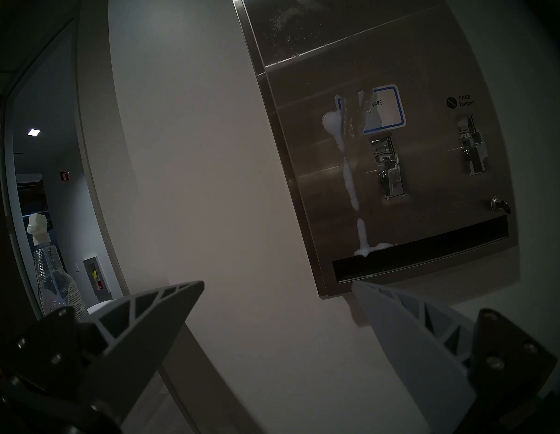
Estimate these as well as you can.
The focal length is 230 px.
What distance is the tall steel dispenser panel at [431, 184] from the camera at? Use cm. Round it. 29 centimeters.
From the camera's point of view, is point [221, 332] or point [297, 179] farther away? Point [221, 332].
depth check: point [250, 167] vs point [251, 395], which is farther Point [251, 395].
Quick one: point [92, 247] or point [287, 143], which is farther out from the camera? Point [92, 247].
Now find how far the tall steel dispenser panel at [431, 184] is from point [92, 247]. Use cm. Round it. 374 centimeters.
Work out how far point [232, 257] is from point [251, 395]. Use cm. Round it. 32 centimeters.
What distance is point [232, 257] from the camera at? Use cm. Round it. 41 centimeters.
